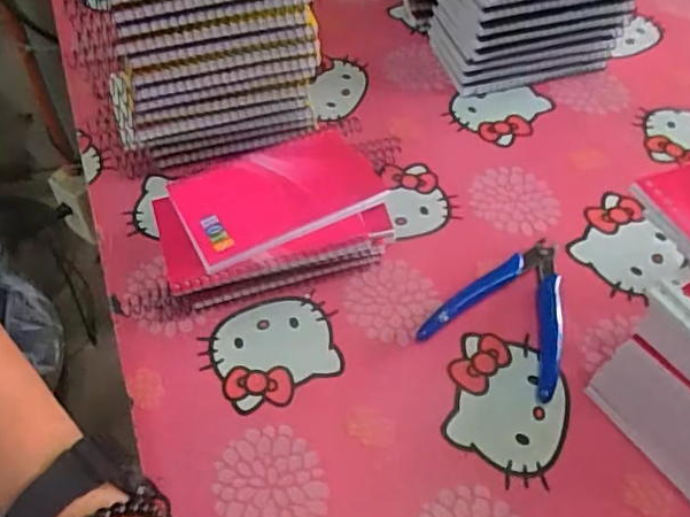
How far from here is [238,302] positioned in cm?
43.7

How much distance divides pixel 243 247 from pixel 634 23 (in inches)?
16.97

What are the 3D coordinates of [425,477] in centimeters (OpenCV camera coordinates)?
(4.4, 12.2, 36.6)

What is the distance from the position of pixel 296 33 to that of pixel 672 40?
36.5cm

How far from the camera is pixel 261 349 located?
0.415 metres

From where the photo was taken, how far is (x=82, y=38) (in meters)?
0.415

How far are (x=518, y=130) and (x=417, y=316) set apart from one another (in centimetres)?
20.3

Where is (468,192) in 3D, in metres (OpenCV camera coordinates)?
(0.091, -0.049, 0.503)

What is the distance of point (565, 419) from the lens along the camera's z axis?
1.280ft

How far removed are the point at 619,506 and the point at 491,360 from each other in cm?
10.5

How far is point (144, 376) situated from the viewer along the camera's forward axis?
403 mm

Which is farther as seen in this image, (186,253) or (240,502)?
(186,253)

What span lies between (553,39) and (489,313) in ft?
0.847

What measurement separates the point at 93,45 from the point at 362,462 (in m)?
0.311

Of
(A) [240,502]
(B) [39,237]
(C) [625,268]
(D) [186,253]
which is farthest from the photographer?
(B) [39,237]

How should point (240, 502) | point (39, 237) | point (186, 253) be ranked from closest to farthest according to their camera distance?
point (240, 502)
point (186, 253)
point (39, 237)

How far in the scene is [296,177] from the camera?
0.452 metres

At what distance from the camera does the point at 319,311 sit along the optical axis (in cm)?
43.5

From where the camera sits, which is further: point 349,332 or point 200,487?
point 349,332

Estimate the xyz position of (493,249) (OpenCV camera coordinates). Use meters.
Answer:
(0.102, -0.005, 0.466)

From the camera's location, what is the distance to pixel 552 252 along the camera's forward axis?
1.489 feet

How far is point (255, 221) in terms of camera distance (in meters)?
0.425

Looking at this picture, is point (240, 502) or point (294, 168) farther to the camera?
point (294, 168)
